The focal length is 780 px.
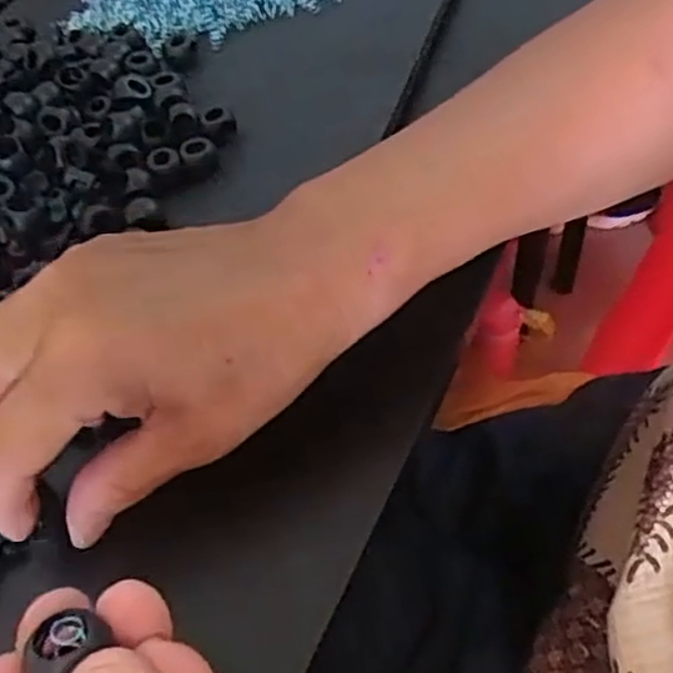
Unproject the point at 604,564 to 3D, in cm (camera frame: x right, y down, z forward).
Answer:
(11.0, 9.3, 32.8)

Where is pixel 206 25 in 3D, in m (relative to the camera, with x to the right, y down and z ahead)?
(-0.070, -0.167, 0.411)

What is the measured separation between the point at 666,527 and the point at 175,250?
0.615 ft

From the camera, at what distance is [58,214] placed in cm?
32.0

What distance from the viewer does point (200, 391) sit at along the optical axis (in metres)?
0.22

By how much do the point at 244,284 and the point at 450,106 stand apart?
11.1 centimetres

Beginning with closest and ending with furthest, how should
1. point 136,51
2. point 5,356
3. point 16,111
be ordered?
point 5,356 < point 16,111 < point 136,51

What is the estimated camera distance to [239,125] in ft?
1.18

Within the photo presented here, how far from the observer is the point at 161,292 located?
22.3 centimetres

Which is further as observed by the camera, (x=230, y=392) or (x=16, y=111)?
(x=16, y=111)

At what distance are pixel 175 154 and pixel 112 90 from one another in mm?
62

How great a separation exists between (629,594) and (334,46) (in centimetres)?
29.3

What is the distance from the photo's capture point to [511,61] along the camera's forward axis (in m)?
0.29

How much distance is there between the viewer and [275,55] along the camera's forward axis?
0.40 metres

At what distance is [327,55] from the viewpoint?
1.321ft

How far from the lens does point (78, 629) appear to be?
0.545 feet

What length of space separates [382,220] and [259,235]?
0.131 feet

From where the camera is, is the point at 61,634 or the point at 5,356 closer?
the point at 61,634

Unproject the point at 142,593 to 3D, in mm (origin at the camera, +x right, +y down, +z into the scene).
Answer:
(-43, 57, 177)

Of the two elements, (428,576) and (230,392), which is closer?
(230,392)

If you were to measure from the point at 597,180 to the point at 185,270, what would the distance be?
0.527 feet

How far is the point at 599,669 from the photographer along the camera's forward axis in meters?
0.30

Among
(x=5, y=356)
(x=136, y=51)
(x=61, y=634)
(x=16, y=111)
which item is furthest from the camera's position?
(x=136, y=51)
